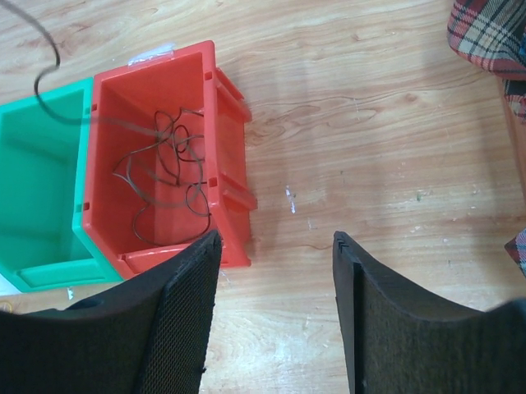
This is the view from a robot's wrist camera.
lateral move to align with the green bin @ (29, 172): 26.3 cm to the left
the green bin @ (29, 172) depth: 35.8 cm
